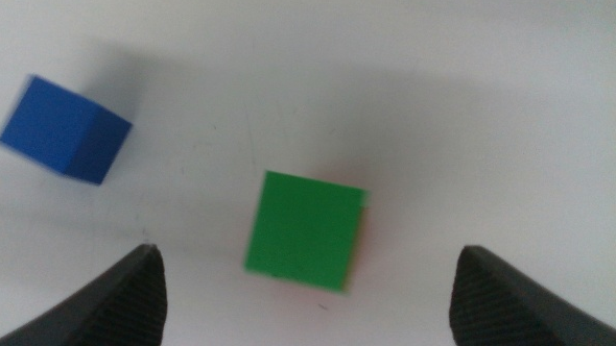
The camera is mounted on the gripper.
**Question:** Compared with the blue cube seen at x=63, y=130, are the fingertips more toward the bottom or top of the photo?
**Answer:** bottom

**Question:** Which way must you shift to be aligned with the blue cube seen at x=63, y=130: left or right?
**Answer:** left

